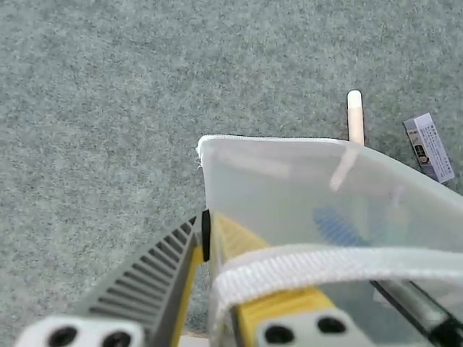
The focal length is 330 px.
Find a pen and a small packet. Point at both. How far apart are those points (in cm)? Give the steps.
Pen: pixel (355, 116), depth: about 28.2 cm
Small packet: pixel (429, 149), depth: about 28.5 cm
Difference across the image: about 7.1 cm
Depth difference = 28.5 - 28.2 = 0.3 cm
Straight-line distance = sqrt(difference across the image^2 + depth difference^2) = sqrt(7.1^2 + 0.3^2) = 7.1 cm
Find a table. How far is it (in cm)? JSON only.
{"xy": [108, 108], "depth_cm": 27.0}
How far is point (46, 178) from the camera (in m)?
0.268
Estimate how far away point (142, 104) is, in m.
0.270
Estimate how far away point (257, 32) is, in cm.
27.4
